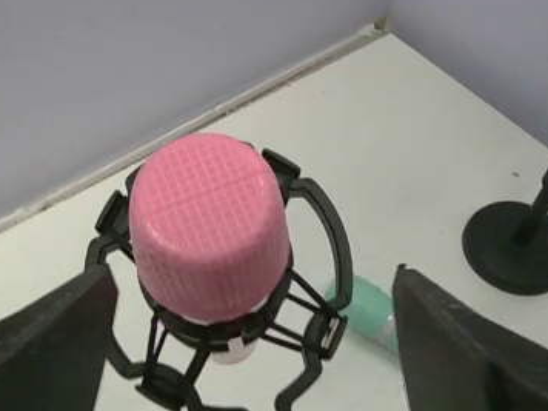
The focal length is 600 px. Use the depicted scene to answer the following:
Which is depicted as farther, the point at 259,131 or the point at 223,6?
the point at 259,131

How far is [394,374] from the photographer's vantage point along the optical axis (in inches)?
21.45

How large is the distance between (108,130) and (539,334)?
1.626 feet

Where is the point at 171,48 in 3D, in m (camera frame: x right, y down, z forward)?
(-0.111, -0.170, 0.656)

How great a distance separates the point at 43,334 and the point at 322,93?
2.264ft

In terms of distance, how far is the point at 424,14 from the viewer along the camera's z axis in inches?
32.33

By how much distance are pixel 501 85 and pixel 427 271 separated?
30.9cm

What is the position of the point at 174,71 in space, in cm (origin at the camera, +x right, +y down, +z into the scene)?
(-11.2, -15.1, 68.2)

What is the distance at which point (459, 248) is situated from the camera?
0.63 m

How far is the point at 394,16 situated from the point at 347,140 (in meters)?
0.26

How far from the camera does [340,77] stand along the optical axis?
78.7 centimetres

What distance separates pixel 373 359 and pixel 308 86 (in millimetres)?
370

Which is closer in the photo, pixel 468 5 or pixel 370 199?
pixel 370 199

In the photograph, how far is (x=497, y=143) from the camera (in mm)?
717

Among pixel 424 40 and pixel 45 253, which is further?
pixel 424 40

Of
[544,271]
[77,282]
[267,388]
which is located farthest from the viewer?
[544,271]

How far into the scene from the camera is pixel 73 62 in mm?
586

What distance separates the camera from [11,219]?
0.65 m

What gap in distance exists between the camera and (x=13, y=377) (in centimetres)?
9.5

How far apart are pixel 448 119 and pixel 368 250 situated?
0.23 meters

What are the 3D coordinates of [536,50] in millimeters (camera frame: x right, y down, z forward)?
(310, -184, 706)

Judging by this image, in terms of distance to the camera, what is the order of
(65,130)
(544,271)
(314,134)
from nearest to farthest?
(544,271)
(65,130)
(314,134)

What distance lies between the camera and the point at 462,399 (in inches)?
3.79
